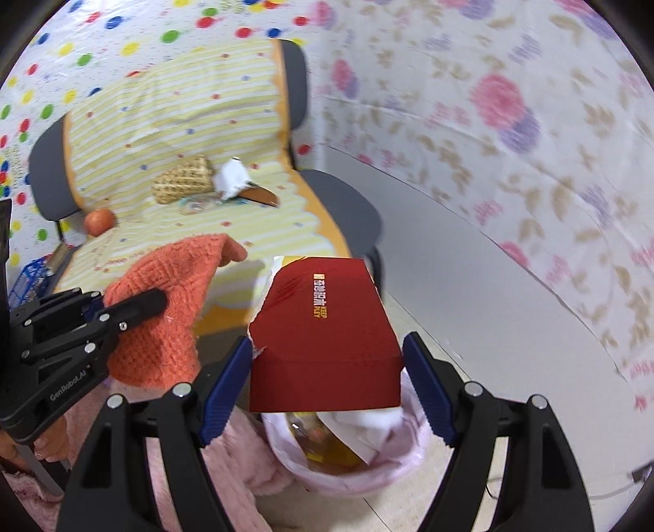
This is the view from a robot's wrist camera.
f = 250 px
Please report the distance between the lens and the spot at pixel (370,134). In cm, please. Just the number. 61.9
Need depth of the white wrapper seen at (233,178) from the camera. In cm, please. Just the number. 44.5
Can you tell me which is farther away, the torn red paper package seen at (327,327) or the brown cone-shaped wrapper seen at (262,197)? brown cone-shaped wrapper
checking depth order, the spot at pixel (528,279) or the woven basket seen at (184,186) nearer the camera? spot at pixel (528,279)
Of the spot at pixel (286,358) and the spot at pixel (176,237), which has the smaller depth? spot at pixel (286,358)
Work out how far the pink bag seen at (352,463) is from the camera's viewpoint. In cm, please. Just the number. 41.8
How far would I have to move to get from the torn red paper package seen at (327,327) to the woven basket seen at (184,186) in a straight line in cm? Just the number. 47.7
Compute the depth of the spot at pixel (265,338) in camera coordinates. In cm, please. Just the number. 12.0
